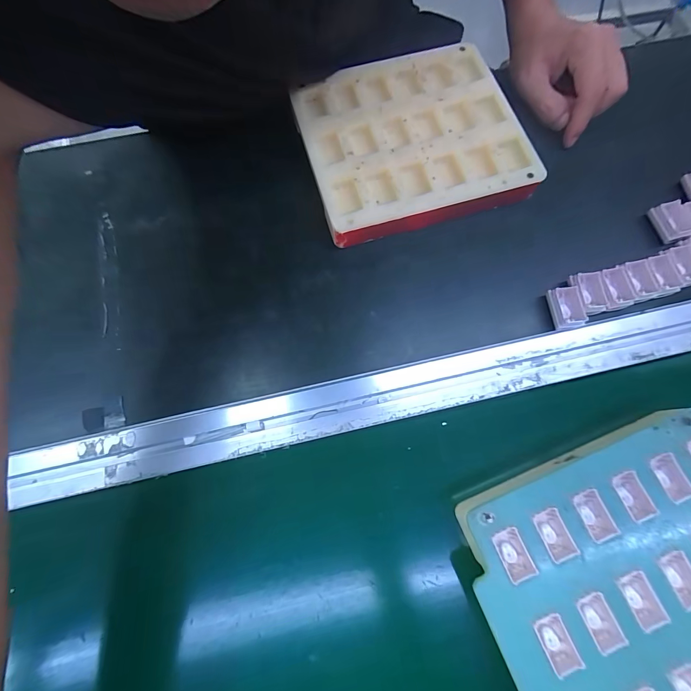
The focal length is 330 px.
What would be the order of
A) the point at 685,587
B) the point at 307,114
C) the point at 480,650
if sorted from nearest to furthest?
the point at 685,587
the point at 480,650
the point at 307,114

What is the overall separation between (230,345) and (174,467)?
0.10 m

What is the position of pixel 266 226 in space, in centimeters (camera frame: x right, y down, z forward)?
(-7.6, -11.5, 32.0)

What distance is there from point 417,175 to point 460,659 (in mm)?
403

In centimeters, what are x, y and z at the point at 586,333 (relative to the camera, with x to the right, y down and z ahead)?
(20.3, -1.0, 28.1)

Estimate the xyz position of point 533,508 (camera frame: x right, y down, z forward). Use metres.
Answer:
(0.133, 0.115, 0.235)

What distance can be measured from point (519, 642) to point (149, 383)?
32.4 centimetres

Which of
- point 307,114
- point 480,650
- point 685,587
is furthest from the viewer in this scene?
point 307,114

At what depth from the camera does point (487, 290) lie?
0.29 meters

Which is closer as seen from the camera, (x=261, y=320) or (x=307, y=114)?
(x=261, y=320)

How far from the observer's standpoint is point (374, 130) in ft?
1.03

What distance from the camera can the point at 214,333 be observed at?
290mm

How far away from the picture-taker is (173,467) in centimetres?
25.5

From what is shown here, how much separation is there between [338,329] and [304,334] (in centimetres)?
3.0

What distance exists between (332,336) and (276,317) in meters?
0.05

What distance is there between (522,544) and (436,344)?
0.503ft

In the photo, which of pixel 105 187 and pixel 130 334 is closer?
pixel 130 334

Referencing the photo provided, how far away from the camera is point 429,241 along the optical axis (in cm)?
30.3

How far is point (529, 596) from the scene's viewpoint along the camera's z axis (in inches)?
8.78

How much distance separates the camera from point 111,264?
0.30 m

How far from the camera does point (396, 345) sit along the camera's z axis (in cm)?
28.1

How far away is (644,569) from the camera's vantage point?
0.737 feet

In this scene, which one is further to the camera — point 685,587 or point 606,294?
point 606,294
